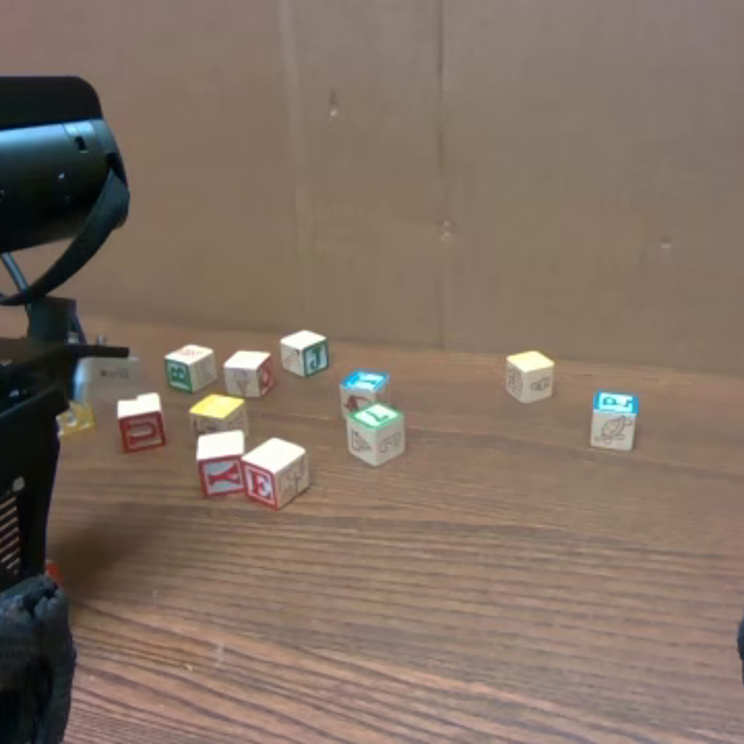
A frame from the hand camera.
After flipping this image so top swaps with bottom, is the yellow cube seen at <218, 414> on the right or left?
Left
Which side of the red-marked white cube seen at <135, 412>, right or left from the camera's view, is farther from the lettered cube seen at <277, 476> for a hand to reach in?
Left
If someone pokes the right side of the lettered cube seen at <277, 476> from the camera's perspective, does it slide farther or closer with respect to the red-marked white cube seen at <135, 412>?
Closer
